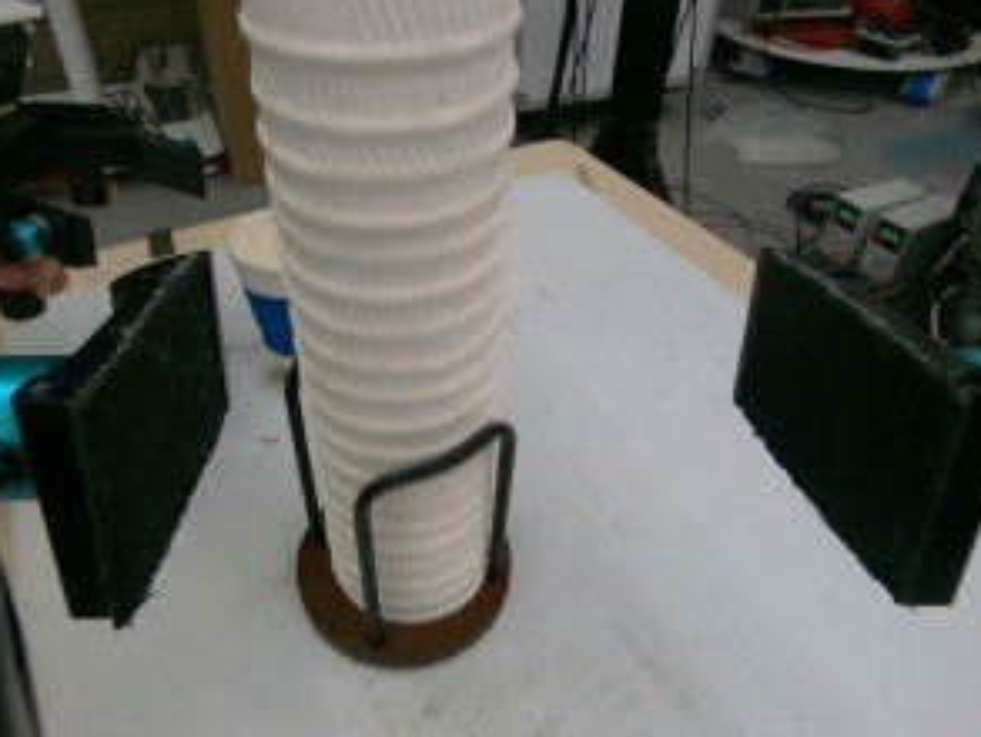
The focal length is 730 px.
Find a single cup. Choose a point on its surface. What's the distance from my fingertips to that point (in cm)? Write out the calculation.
Where the fingertips would meet: at (482, 376), depth ~ 11.2 cm
Single cup: at (259, 279), depth ~ 43.2 cm
Forward = object depth - fingertip depth = 43.2 - 11.2 = 32.0 cm
Right of the fingertips ~ -10.7 cm
Down from the fingertips ~ -3.8 cm
Total distance = sqrt(forward**2 + right**2 + down**2) = sqrt(32.0**2 + (-10.7)**2 + (-3.8)**2) = 34.0 cm
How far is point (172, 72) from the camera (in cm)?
223.8
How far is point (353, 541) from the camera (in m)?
0.306
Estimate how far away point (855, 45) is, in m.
2.563
